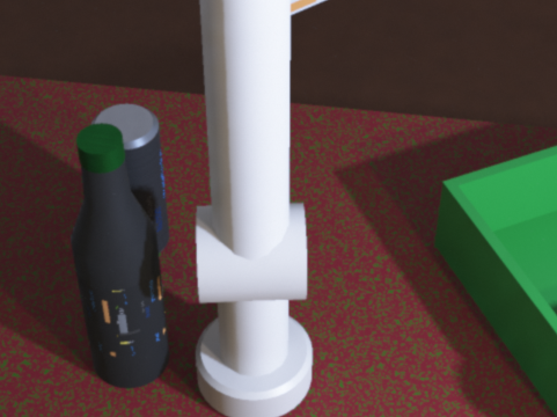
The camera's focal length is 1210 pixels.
| depth at pixel column 22, row 21 | 243.3 cm |
| the bottle at column 117, row 266 / pixel column 273, row 294 distance | 10.9 cm |
| farther object (pixel column 195, row 35 | the bottle at column 117, row 266) | pixel column 195, row 35 |
| distance from camera to pixel column 227, row 117 | 71.7 cm |
| Euclidean distance pixel column 255, row 59 to pixel column 22, row 21 | 184.1 cm |
| camera proximity pixel column 301, row 312 vs pixel column 255, row 59 | pixel column 255, row 59 |
| deeper object, pixel column 273, row 294 vs pixel column 48, row 170 | pixel column 48, row 170 |
| pixel column 48, row 170 / pixel column 195, row 35 distance | 134.2 cm |
